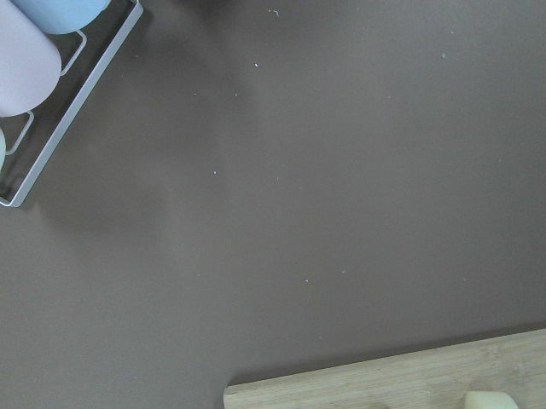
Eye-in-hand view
- Length of the straight line joining pixel 132,27 and pixel 444,323? Report lengths in millimetres.
- 412 millimeters
- How far back from the lens is pixel 444,323? Report lengths in millimetres.
- 372 millimeters
- Range to pixel 378,383? Report lengths in millimetres.
- 352 millimeters
